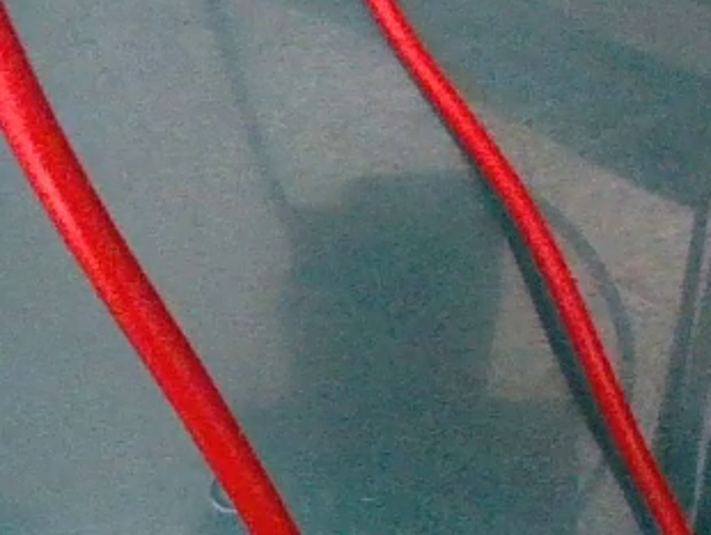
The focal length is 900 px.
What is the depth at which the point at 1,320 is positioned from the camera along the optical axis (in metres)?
0.122

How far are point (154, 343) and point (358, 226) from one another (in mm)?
64

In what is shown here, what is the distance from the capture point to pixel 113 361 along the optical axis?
4.79 inches

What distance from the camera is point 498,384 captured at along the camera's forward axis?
120mm

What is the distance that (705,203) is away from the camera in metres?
0.118

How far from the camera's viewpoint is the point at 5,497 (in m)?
0.123

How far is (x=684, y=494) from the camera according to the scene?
118 mm

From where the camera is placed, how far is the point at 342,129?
12.0 cm

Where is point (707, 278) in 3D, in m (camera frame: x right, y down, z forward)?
(0.045, 0.002, 0.118)

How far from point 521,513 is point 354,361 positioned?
31mm

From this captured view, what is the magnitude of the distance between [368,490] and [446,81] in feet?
0.179

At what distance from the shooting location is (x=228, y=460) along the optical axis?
0.204ft

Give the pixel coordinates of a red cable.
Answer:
[102, 272]

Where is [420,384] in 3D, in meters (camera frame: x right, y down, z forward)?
(0.009, 0.016, 0.120)

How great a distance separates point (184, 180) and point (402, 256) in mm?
30
